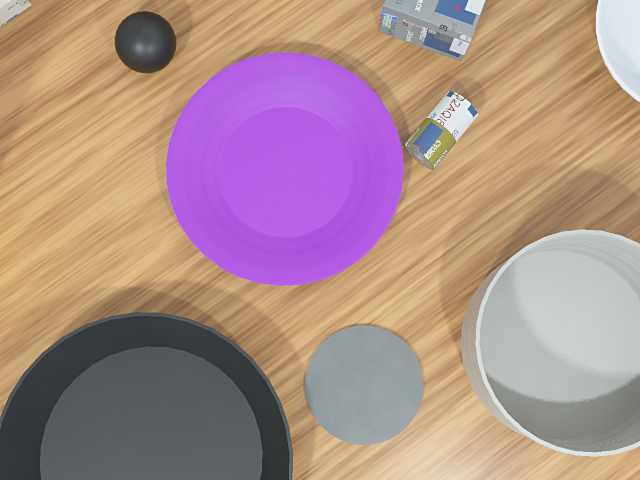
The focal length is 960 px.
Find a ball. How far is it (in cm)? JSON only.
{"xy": [145, 42], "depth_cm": 79.8}
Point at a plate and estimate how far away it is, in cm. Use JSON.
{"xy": [284, 169], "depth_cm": 83.2}
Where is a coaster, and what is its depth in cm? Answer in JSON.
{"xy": [364, 385], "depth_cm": 80.8}
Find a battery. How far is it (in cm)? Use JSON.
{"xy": [441, 130], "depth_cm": 80.6}
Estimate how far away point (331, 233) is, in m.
0.820
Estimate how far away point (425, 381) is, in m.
0.812
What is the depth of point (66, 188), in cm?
83.4
